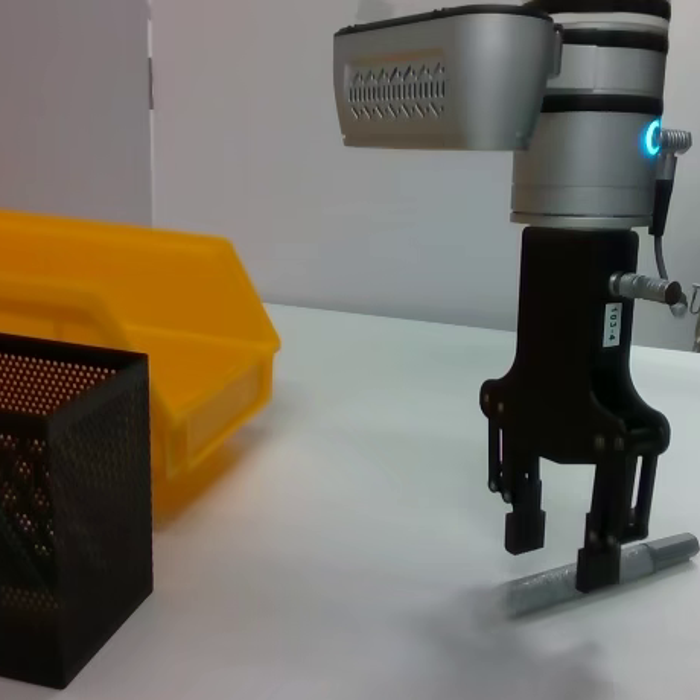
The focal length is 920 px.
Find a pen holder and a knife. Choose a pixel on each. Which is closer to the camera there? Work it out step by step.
Pen holder: pixel (28, 519), depth ~ 32.3 cm
Knife: pixel (647, 556), depth ~ 44.6 cm
Depths: 32.3 < 44.6
Answer: pen holder
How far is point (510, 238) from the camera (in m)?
0.84
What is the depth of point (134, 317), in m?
0.57
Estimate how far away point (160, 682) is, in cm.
35.3
